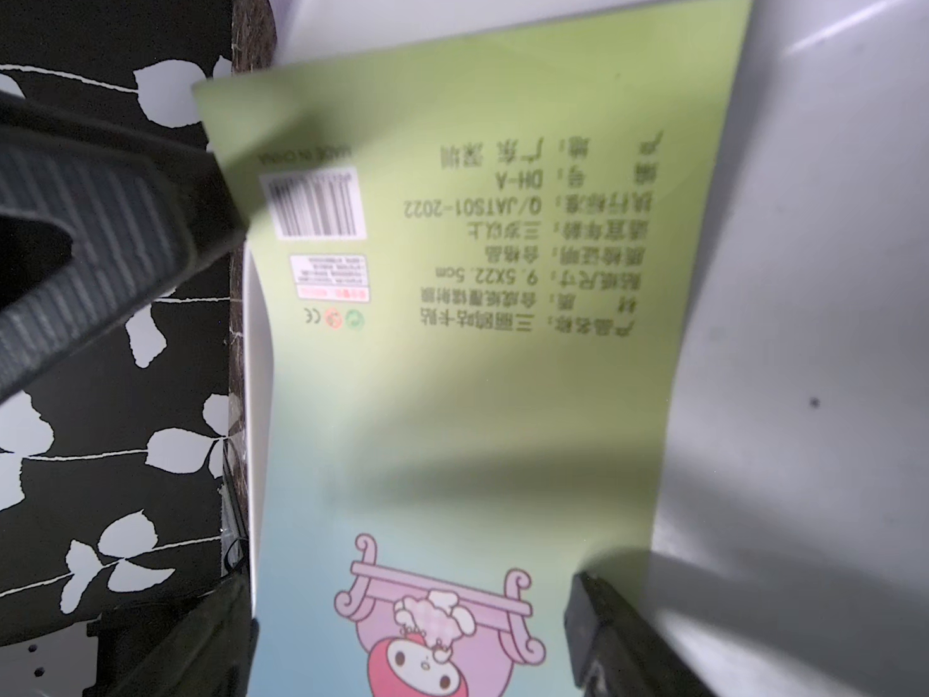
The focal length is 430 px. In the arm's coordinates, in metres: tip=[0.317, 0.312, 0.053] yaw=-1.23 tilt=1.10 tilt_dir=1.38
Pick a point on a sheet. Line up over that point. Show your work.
Sheet: pixel (463, 355)
Going straight down, the gripper lands at: (411, 594)
Gap right in the picture ≈ 0.016 m
Gap up in the picture ≈ 0.049 m
Picture right, in the arm's axes = (cos(yaw), sin(yaw)) = (cos(-1.23), sin(-1.23)) = (0.334, -0.942)
Picture up, in the arm's axes = (-sin(yaw), cos(yaw)) = (0.942, 0.334)
Move = gap right × picture right + gap up × picture up = 0.016 × (0.334, -0.942) + 0.049 × (0.942, 0.334) = (0.052, 0.001) m
Target = tip + move = (0.317, 0.312) + (0.052, 0.001) = (0.369, 0.313) m
Length of the move = √(0.052² + 0.001²) = 0.052 m
Lined up already (within 0.02 m)? 0.052 ≥ 0.02, so no
